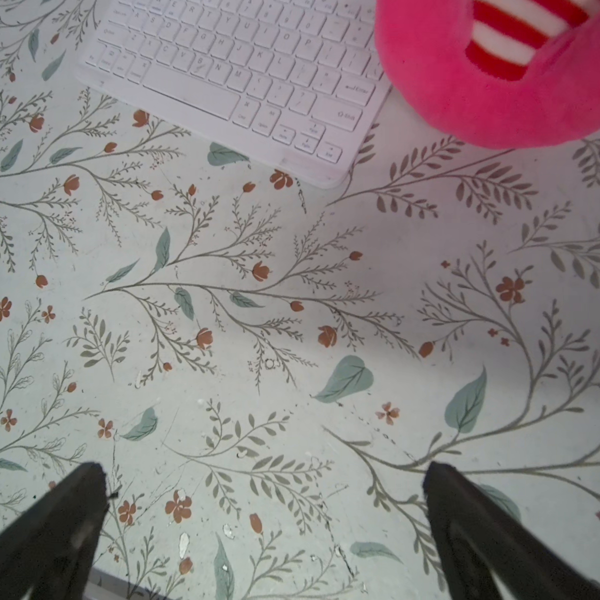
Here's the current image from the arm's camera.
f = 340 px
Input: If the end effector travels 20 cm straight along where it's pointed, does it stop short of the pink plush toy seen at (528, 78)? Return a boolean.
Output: false
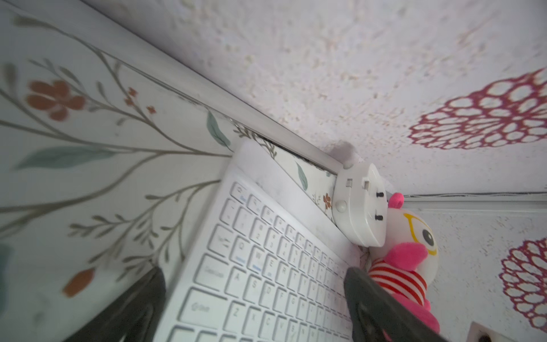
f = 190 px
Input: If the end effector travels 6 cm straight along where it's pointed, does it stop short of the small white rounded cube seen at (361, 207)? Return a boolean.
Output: true
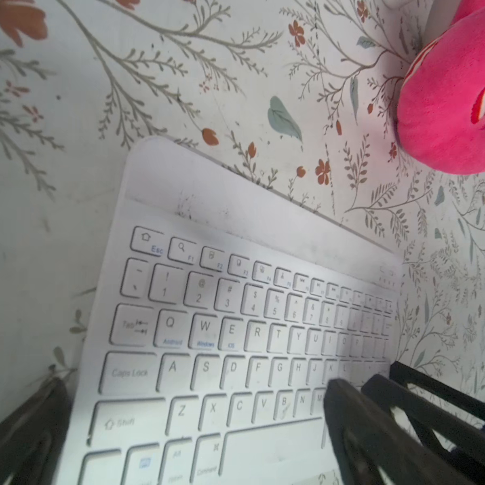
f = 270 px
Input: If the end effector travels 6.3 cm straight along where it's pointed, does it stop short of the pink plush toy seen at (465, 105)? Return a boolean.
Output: true
